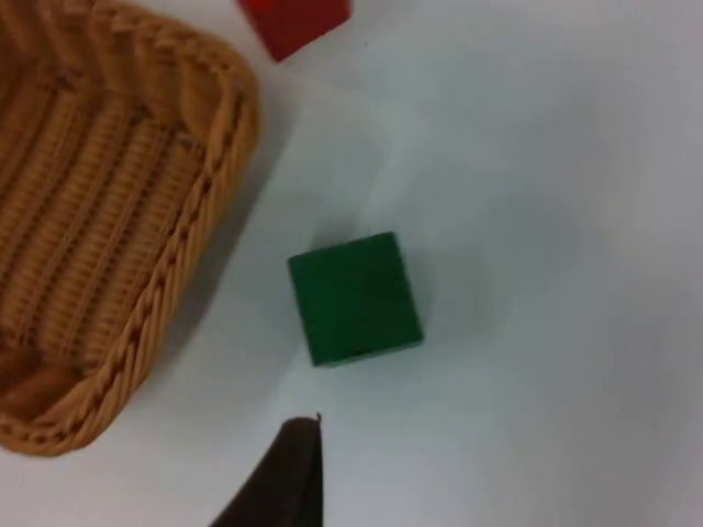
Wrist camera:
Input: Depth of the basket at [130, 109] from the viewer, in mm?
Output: 349 millimetres
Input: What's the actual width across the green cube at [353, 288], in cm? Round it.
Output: 5 centimetres
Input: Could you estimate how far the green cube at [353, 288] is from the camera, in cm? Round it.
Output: 28 centimetres
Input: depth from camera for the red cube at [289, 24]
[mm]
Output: 334 millimetres
